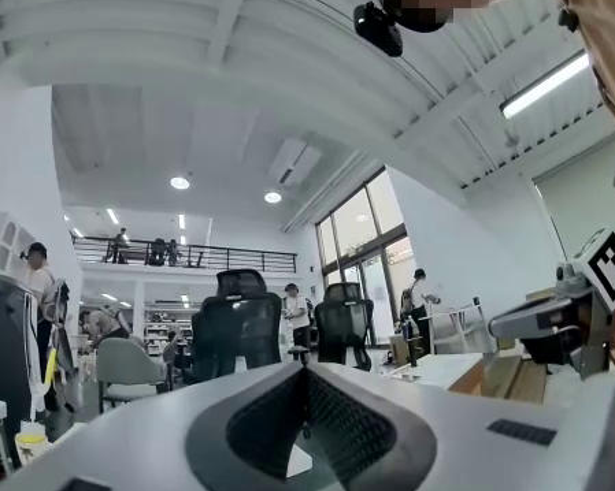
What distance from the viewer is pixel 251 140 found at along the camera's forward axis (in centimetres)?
470.0

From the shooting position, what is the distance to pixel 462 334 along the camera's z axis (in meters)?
1.821

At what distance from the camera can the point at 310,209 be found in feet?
19.581

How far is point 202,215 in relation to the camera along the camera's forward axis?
18.904 ft

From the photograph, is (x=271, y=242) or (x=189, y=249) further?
(x=271, y=242)

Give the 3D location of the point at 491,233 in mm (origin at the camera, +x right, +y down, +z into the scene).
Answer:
(2725, -233, 2528)

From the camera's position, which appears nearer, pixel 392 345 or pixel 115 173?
pixel 392 345

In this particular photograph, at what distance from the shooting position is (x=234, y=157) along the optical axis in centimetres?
514.9

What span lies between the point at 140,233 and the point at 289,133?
5150 mm

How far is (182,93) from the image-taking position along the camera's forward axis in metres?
1.122

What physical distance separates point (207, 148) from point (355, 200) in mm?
4012

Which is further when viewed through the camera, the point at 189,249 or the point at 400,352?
the point at 189,249

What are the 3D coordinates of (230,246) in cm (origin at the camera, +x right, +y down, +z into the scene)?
(-233.3, 2.1, 606.5)

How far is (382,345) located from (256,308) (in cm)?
406.0

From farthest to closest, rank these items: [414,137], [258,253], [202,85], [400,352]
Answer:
[258,253]
[400,352]
[414,137]
[202,85]

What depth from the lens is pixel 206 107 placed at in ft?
12.447

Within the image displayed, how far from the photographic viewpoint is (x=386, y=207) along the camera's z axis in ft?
14.734

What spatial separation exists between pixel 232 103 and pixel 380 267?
164.33 inches

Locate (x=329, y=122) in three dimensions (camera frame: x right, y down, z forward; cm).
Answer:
(18.2, -100.9, 157.2)

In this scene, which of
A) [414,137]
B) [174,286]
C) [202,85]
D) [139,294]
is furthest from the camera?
[174,286]

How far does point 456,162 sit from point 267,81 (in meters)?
2.496

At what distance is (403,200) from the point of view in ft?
12.768

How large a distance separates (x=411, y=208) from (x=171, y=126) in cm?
548.4
